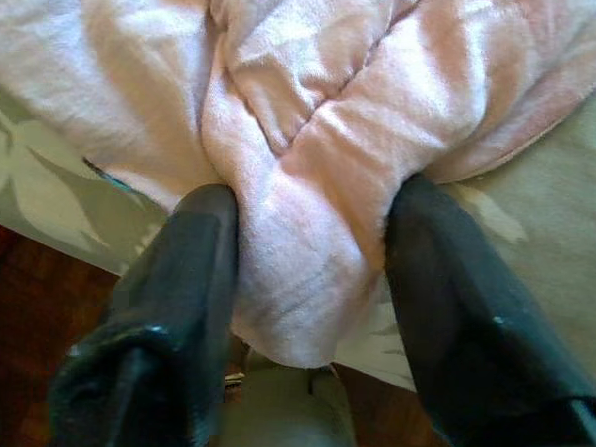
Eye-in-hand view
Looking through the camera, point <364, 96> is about 3.3 inches away.
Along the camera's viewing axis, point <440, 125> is 3.2 inches out.
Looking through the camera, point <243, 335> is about 3.9 inches away.
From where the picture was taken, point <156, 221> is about 4.4 inches away.
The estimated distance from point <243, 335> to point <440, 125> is 2.6 inches.
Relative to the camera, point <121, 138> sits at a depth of 3.8 inches.
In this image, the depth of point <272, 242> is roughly 3.5 inches.
